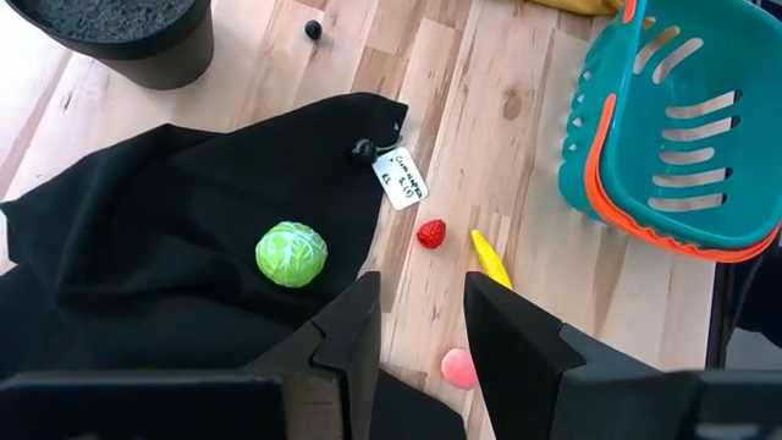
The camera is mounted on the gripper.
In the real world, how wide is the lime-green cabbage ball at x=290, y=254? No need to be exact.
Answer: Roughly 49 mm.
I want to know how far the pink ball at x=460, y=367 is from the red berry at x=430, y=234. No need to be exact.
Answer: The distance is about 113 mm.
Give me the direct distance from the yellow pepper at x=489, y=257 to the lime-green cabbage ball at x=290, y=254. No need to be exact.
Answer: Approximately 171 mm.
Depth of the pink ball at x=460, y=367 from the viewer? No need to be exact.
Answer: 326 mm or so.
